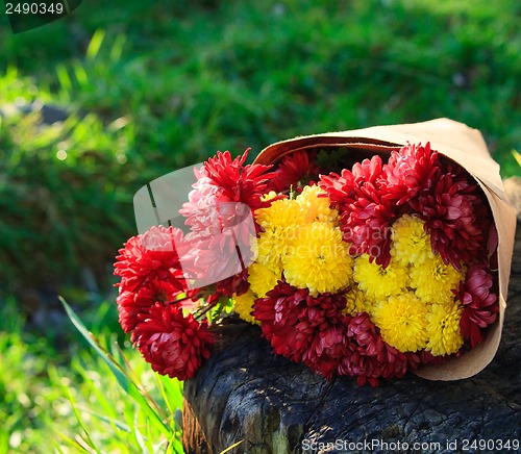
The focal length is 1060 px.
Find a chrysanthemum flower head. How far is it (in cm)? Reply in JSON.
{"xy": [454, 219], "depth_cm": 87.0}
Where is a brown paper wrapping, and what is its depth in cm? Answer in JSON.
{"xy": [474, 165], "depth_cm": 94.0}
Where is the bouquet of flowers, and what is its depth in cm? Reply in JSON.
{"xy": [327, 260], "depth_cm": 90.7}
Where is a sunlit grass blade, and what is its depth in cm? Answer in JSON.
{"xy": [118, 372], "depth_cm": 111.3}
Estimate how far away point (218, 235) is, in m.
0.927
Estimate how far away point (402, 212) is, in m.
0.900
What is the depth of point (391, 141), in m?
0.949
